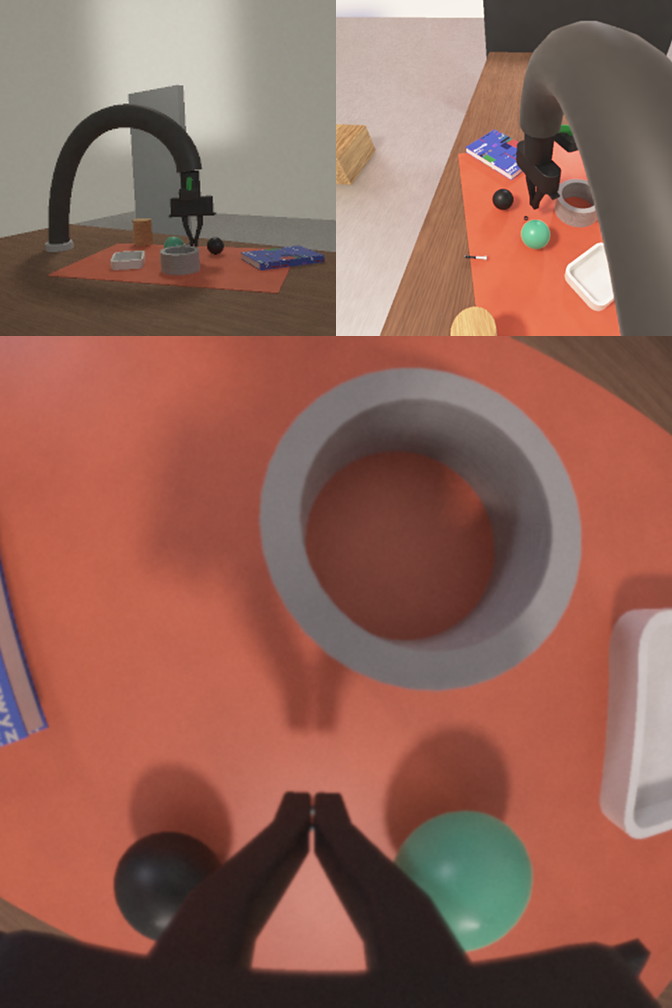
Q1. In terms of distance to the camera, which is greater: the point at (x=538, y=626) or the point at (x=238, y=824)?
A1. The point at (x=238, y=824) is further away.

Q2. How far is the ball @ (x=471, y=874) from me, looking through this camera?
A2. The depth is 13.2 cm.

Q3. The point at (x=114, y=467) is how far from the camera?
A3. The camera is 15.6 cm from the point at (x=114, y=467).

Q4. Taking depth into account, what's the distance between the ball @ (x=471, y=874) and the point at (x=114, y=467)?
A4. That's roughly 20.7 cm.

Q5. The point at (x=280, y=723) from the point at (x=538, y=626), distance?
A5. About 10.2 cm apart.

Q6. If I'm looking through this camera, how far away is the point at (x=23, y=509)?
A6. Looks like 15.6 cm.

Q7. Give me the range from the camera to the point at (x=644, y=531).
A7. Its depth is about 16.8 cm.

Q8. Please tell me the depth of the point at (x=280, y=723) as seen from the camera.
A8. Depth: 17.4 cm.

